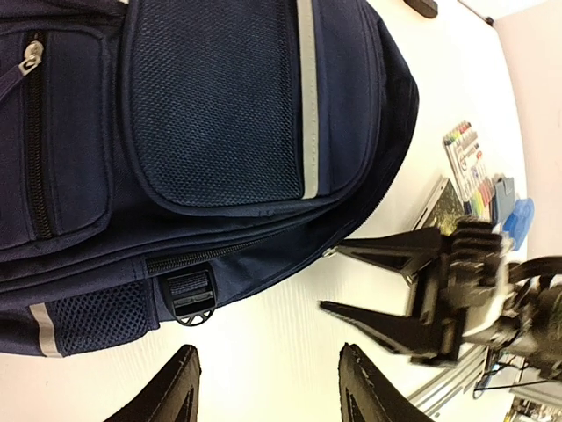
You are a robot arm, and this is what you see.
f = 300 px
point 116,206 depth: 0.138 meters
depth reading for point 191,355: 0.083 meters
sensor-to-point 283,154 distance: 0.166 meters
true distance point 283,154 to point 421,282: 0.154 meters
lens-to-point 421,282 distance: 0.215 meters
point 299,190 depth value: 0.173 meters
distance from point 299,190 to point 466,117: 0.421 meters
